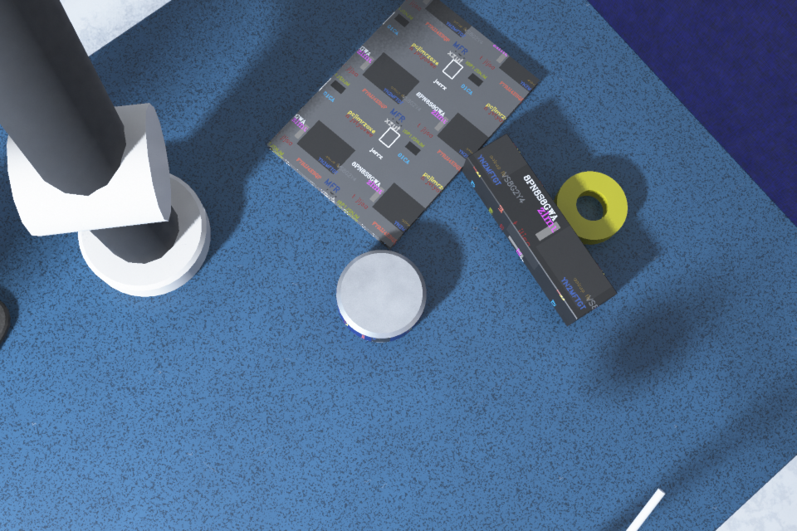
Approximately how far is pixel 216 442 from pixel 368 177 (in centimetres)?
29.4

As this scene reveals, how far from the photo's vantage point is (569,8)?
98.2cm

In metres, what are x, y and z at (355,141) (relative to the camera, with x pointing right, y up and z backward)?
(-0.043, 0.124, -0.925)

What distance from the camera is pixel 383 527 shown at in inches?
33.50

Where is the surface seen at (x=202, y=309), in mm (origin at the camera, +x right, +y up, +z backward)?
(-188, -43, -889)

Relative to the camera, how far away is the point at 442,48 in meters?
0.953

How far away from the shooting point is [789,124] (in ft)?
4.578

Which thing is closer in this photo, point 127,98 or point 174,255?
point 174,255

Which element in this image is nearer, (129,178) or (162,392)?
(129,178)

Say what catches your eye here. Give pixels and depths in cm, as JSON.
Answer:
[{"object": "box", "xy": [537, 230], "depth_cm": 88.0}]

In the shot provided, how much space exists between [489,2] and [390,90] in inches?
5.92

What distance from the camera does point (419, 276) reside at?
0.872m

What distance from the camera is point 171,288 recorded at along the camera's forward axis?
87.8 cm

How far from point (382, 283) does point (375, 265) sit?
19mm

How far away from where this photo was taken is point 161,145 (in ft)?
2.411

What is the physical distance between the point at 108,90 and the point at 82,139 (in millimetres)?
353

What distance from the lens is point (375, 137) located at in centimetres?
92.7

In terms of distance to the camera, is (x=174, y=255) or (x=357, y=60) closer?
(x=174, y=255)
